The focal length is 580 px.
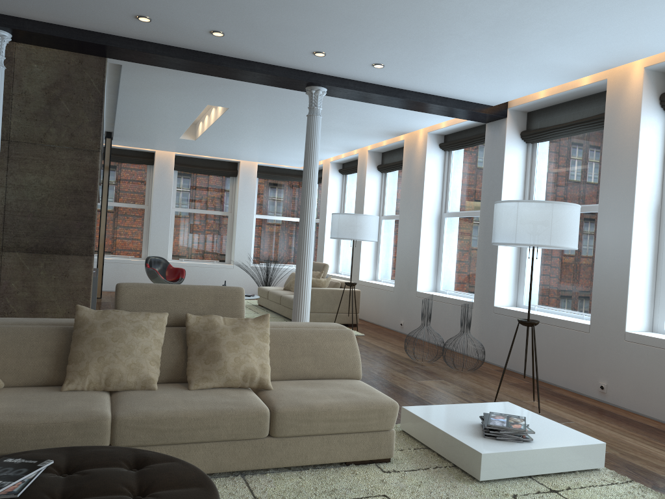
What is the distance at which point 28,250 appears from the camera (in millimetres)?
5323

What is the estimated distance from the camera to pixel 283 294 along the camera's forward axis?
972cm

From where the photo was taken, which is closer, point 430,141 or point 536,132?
point 536,132

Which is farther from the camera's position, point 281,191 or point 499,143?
point 281,191

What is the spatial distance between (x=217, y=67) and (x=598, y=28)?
3333 mm

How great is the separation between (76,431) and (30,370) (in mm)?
619

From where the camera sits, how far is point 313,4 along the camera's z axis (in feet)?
13.8

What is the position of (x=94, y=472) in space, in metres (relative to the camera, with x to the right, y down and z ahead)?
(-0.87, 0.82, 2.11)

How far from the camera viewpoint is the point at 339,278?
11.1 metres

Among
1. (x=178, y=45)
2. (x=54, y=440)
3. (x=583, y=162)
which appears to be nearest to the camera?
(x=54, y=440)

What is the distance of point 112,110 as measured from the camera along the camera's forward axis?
8.67 m

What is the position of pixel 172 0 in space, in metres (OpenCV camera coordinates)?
(-1.19, -1.86, 4.29)

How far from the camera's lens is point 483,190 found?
7.09 meters

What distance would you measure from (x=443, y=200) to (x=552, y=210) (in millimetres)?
3972

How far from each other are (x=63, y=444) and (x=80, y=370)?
0.48m

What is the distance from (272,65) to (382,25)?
61.2 inches

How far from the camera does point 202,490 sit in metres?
2.05

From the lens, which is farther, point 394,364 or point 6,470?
point 394,364

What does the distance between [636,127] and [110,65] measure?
5.34m

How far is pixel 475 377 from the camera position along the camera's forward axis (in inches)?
233

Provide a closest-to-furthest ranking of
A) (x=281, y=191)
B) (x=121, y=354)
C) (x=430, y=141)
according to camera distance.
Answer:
(x=121, y=354) → (x=430, y=141) → (x=281, y=191)

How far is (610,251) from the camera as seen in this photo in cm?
527

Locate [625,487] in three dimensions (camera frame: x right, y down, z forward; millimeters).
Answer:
(1631, 1327, 3211)
